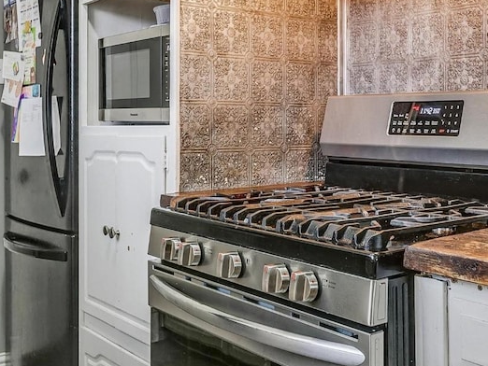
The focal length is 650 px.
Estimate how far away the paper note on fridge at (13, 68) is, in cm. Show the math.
Opposite edges: (12, 52), (12, 80)
Actual span: about 12.1 cm
Span in pixels = 80 - 52 = 28 px
Depth = focal length * actual span / span in pixels = 650 * 12.1 / 28 = 280.9 cm
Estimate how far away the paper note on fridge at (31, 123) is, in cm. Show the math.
Opposite edges: (29, 97), (32, 156)
Actual span: about 23.0 cm
Span in pixels = sqrt((32 - 29)^2 + (156 - 97)^2) = 59 px
Depth = focal length * actual span / span in pixels = 650 * 23.0 / 59 = 253.4 cm
